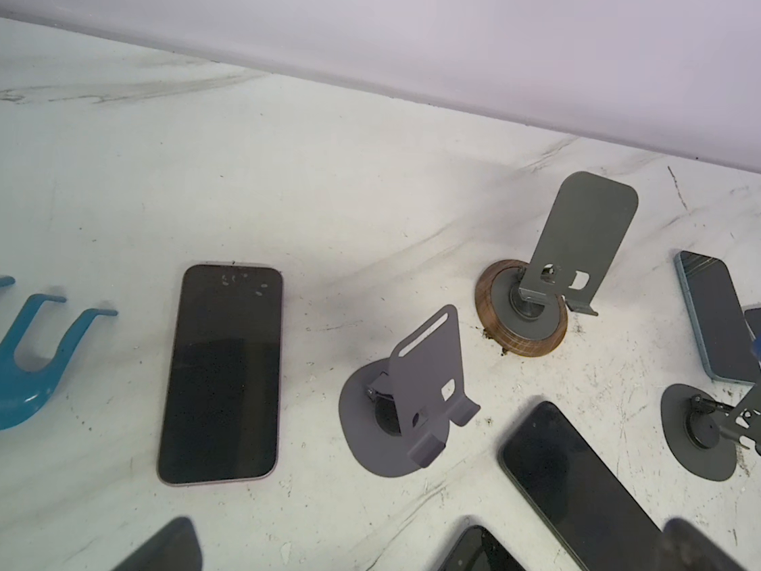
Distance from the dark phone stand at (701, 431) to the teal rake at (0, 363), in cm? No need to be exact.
Around 53 centimeters, point to point.

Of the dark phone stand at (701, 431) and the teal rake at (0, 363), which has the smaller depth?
the teal rake

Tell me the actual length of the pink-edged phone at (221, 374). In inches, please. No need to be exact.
It's about 6 inches long.

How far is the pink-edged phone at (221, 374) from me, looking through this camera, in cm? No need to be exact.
Maybe 32 centimeters.

